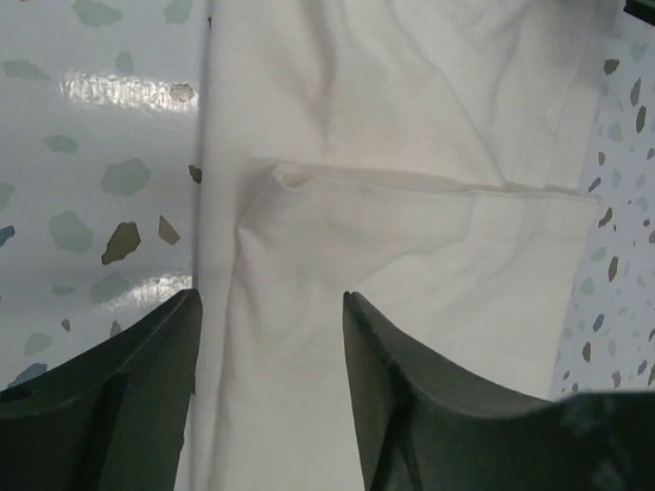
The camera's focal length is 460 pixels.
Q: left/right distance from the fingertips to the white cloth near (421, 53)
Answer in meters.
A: My estimate is 0.077 m right.
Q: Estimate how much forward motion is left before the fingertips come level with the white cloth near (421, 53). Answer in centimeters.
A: 15.3 cm forward.
